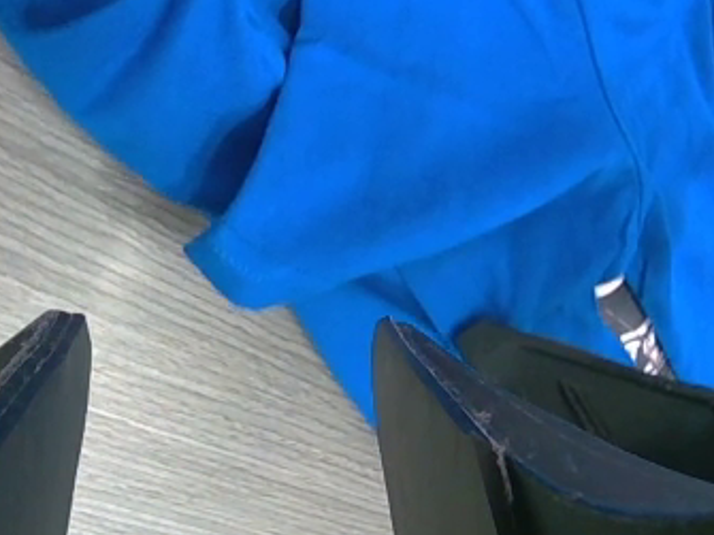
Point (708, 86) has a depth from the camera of 35.1 centimetres.
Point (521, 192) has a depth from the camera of 27.9 centimetres.
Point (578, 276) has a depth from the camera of 32.5 centimetres.
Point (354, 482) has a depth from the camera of 30.8 centimetres.
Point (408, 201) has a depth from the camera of 25.4 centimetres.
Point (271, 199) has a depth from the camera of 22.5 centimetres.
